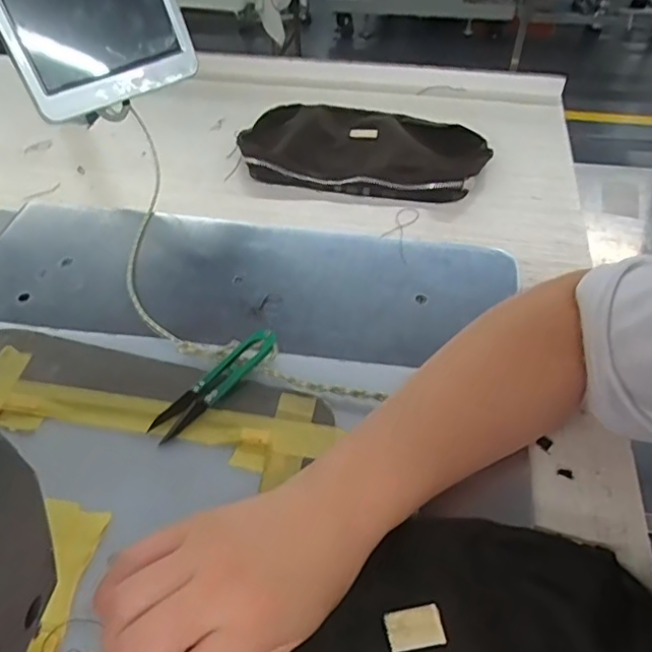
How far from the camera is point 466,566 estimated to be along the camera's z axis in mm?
314

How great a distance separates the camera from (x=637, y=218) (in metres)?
0.879

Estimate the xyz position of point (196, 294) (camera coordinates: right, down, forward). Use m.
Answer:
(-0.105, -0.026, 0.464)

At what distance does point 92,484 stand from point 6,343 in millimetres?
145

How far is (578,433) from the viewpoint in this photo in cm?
38.7

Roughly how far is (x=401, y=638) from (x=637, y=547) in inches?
6.06

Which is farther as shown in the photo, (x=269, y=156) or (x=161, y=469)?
(x=269, y=156)

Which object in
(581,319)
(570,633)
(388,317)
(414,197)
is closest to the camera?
(570,633)

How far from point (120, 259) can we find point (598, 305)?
0.370 m

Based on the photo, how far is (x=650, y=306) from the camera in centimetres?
30.2

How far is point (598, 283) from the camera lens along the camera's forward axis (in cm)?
33.6

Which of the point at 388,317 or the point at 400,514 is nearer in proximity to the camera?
the point at 400,514

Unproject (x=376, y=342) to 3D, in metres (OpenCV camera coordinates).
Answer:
(0.038, 0.013, 0.435)

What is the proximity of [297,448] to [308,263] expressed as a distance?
0.558 ft

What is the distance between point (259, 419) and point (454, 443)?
130 mm

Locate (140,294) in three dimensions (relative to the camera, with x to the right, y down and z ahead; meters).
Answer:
(-0.150, -0.026, 0.463)

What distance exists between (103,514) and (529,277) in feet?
1.225

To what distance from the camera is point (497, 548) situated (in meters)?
0.318

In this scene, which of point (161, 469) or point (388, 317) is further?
point (388, 317)

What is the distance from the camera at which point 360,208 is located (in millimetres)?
559

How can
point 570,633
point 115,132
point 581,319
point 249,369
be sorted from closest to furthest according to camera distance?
point 570,633 → point 581,319 → point 249,369 → point 115,132

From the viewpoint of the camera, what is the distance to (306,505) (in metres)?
0.283

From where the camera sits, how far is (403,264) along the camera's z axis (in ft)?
1.597
